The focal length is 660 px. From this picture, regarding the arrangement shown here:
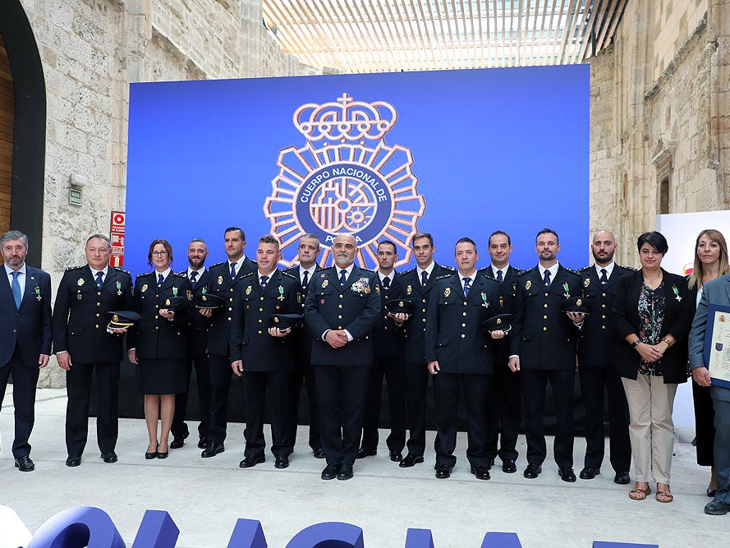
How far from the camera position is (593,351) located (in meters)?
4.32

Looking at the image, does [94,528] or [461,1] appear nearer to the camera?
[94,528]

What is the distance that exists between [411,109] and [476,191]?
110 centimetres

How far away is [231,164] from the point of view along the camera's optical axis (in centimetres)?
721

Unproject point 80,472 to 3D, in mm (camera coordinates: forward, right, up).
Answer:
(4368, -1881, -1307)

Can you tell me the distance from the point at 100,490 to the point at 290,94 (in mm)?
4589

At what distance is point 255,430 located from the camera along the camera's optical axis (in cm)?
464

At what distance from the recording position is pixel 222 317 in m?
4.93

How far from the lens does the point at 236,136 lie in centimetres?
722

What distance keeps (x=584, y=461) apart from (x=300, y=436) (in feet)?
7.83

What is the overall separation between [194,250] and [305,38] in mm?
11310

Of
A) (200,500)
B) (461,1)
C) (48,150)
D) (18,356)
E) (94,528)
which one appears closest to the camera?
(94,528)

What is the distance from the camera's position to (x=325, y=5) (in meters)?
13.4

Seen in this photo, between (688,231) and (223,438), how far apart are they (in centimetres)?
393

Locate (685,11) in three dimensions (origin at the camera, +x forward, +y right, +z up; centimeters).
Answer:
(936, 459, 377)

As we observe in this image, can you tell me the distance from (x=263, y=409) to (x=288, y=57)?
12768mm

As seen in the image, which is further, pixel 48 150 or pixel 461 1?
pixel 461 1

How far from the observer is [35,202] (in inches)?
290

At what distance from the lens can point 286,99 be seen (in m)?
7.11

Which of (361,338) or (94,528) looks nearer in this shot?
(94,528)

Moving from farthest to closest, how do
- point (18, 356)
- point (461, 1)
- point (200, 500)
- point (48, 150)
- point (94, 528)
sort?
1. point (461, 1)
2. point (48, 150)
3. point (18, 356)
4. point (200, 500)
5. point (94, 528)

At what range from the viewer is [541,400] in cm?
442

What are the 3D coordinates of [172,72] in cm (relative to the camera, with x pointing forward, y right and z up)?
(1005, -294, 306)
